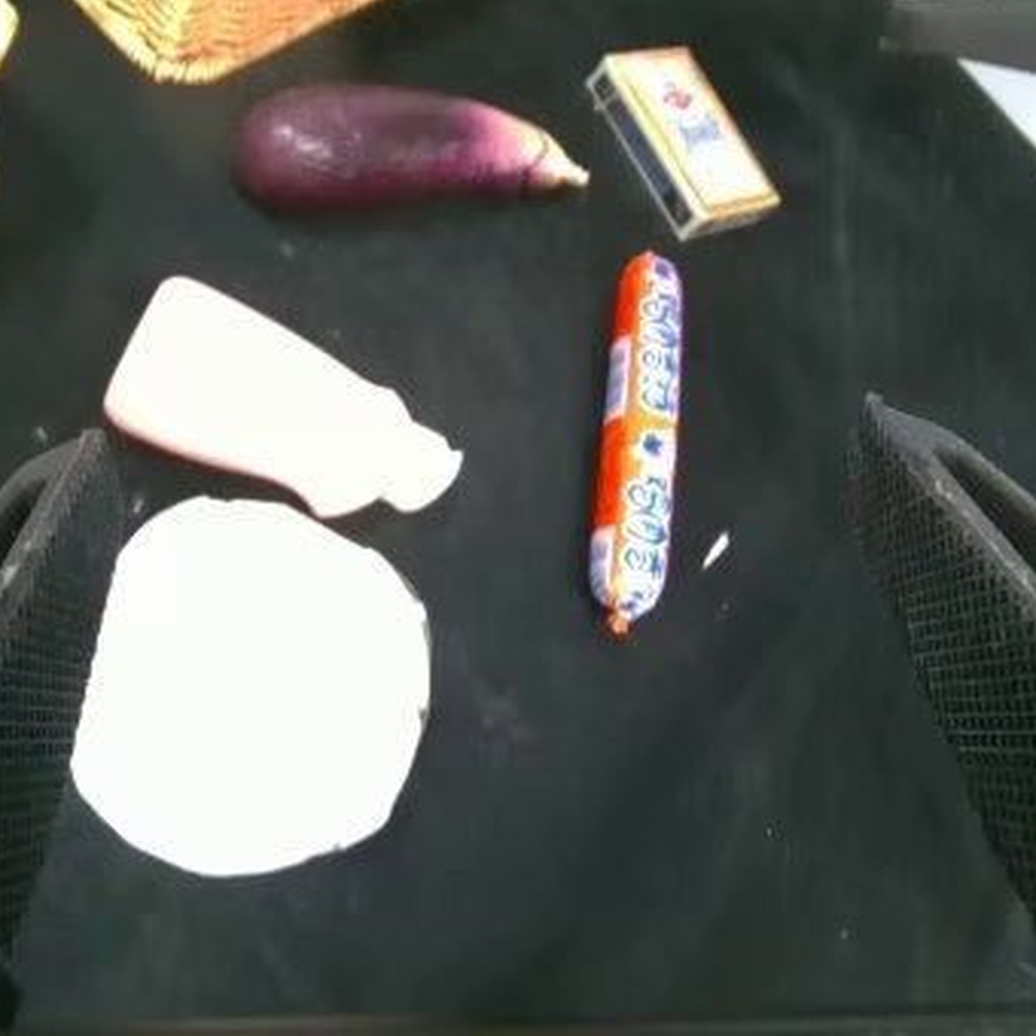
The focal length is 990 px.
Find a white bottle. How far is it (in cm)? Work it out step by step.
Pixel: (233, 394)
Endpoints: (133, 342), (441, 496)
Span in pixels = √((441 - 133)² + (496 - 342)²) = 344 px
Real span ≈ 11.1 cm
Distance = focal length × real span / span in pixels = 990 × 11.1 / 344 = 31.9 cm
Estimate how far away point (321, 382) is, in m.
0.321
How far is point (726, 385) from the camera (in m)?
0.445
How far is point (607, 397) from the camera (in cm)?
40.9
